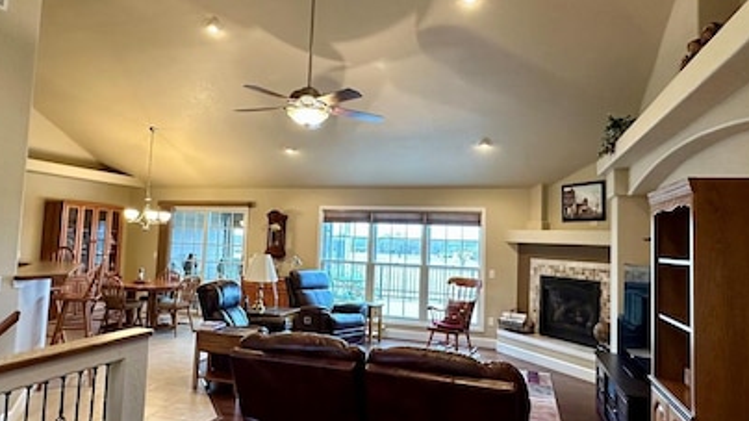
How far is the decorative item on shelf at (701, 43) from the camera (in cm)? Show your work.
Edges: (723, 21), (679, 68)
Physical size: about 39.2 cm
Size in the image = sqrt((723 - 679)^2 + (68 - 21)^2) = 64 px
Focal length: about 500 px
Depth = focal length * physical size / size in the image = 500 * 39.2 / 64 = 306.2 cm
